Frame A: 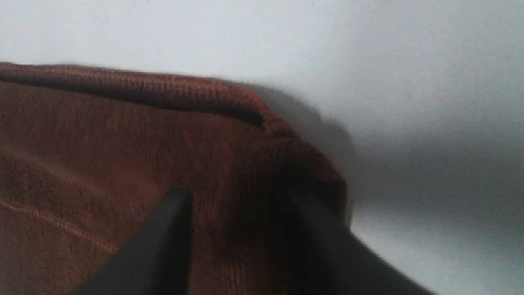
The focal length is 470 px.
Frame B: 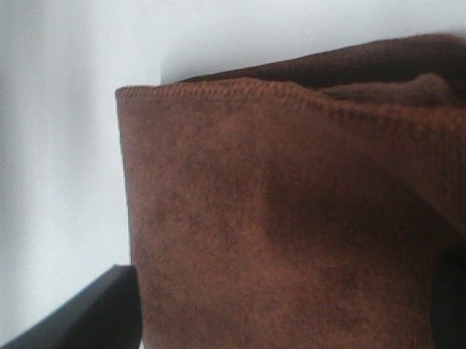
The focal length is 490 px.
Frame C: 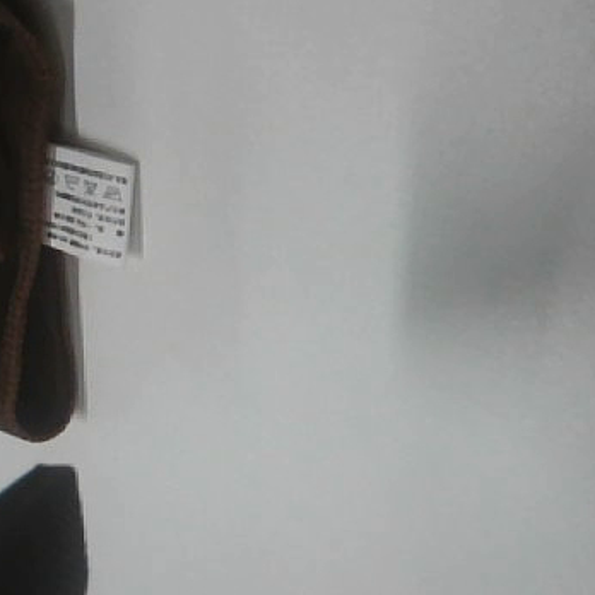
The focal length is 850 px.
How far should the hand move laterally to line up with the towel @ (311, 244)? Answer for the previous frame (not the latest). Right by 0.4 inches
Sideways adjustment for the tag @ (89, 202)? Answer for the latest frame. Left by 2.3 inches
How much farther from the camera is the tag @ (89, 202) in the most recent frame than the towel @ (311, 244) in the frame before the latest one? 2.5 inches
